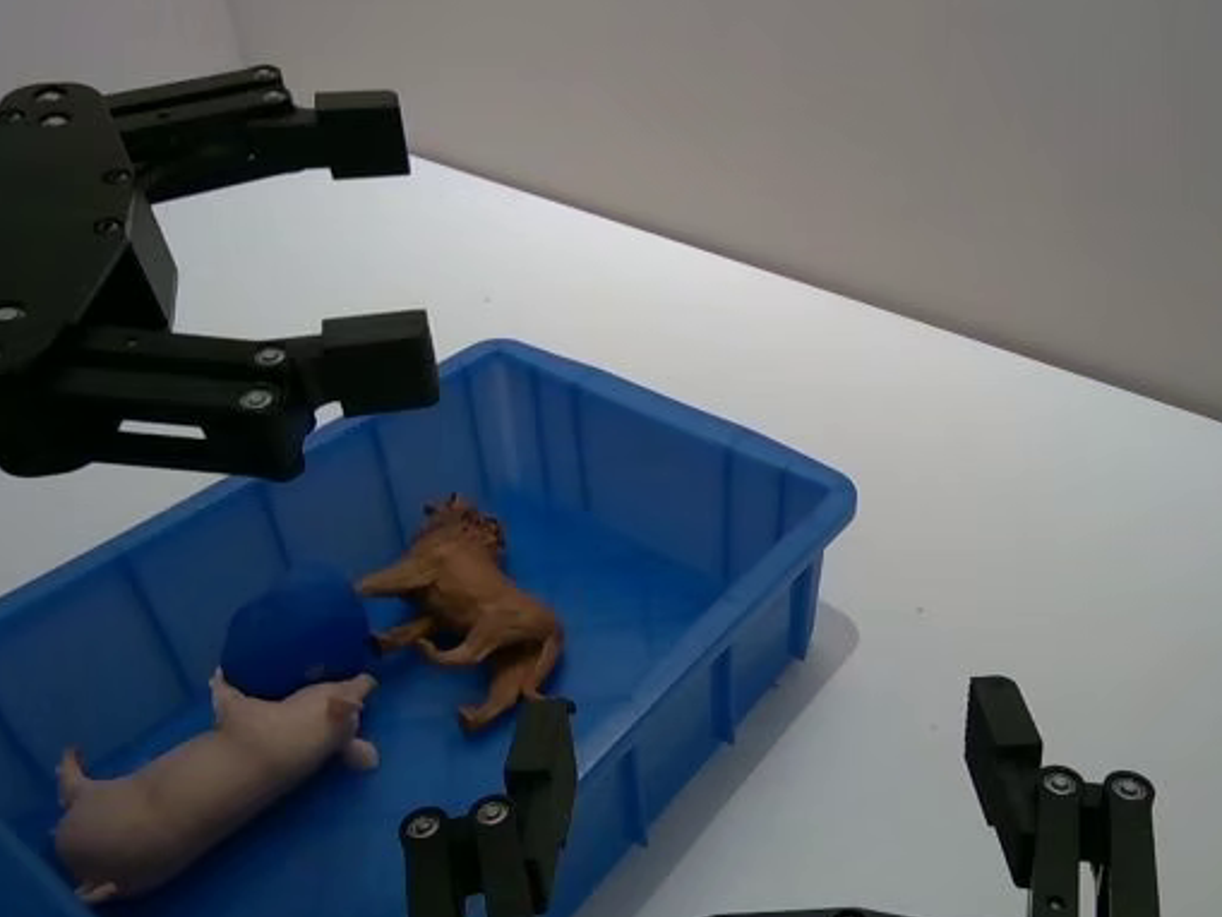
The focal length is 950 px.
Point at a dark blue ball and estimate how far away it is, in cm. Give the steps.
Pixel: (291, 632)
Edges: (278, 584), (307, 683)
Size in the image = √((307 − 278)² + (683 − 584)²) = 103 px
True size ≈ 3.6 cm
Depth = focal length × true size ÷ size in the image = 950 × 3.6 ÷ 103 = 33.2 cm
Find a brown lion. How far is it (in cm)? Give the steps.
Pixel: (476, 594)
Edges: (408, 550), (542, 684)
Size in the image = √((542 − 408)² + (684 − 550)²) = 190 px
True size ≈ 7.0 cm
Depth = focal length × true size ÷ size in the image = 950 × 7.0 ÷ 190 = 35.0 cm
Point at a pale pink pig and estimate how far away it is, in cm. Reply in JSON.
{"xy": [207, 778], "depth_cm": 27.1}
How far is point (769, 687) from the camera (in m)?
0.343
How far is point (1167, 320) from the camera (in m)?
0.493
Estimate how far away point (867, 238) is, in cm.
57.3
